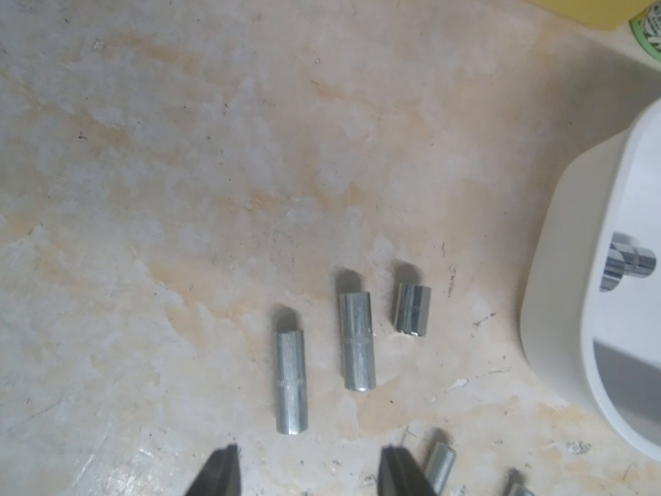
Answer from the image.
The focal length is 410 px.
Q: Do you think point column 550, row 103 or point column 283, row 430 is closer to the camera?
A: Point column 283, row 430
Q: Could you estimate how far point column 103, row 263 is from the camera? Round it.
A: About 21 cm
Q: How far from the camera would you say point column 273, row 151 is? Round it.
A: About 23 cm
